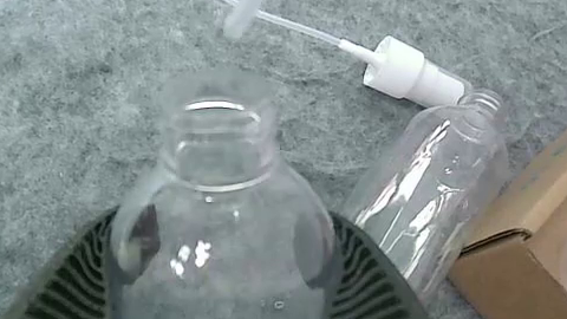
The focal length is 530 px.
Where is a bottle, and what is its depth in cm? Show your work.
Location: (416, 203)
Opposite edges: (389, 151), (479, 210)
Apparent size = √((479 - 389)² + (210 - 151)²) = 108 px
Physical size ≈ 4.2 cm
Distance = focal length · physical size / apparent size = 530 · 4.2 / 108 = 20.6 cm
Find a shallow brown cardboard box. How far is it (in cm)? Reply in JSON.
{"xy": [564, 196], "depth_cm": 16.4}
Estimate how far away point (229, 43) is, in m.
0.23
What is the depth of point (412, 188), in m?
0.21
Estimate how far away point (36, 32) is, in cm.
21.2
